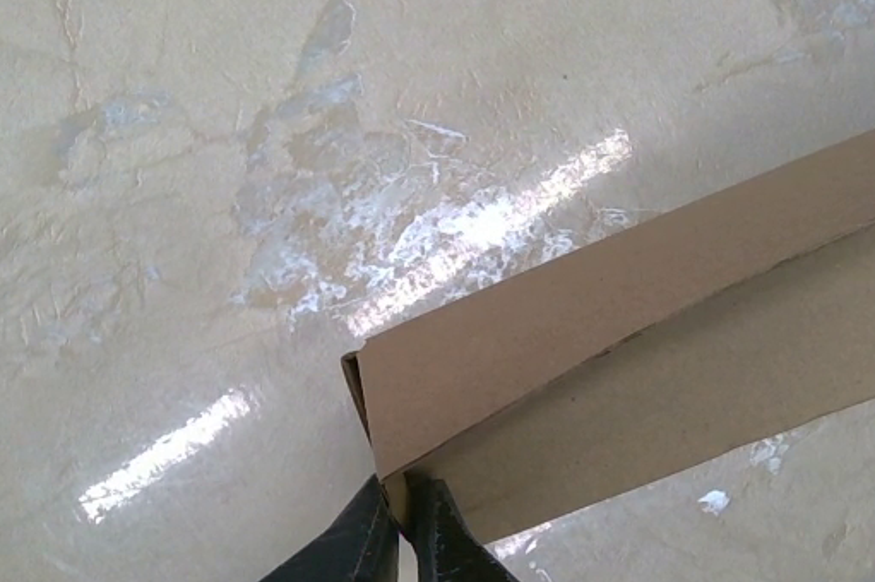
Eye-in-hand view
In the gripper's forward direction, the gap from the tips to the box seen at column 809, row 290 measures 3 centimeters.
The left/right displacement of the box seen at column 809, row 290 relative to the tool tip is 9 centimeters right.
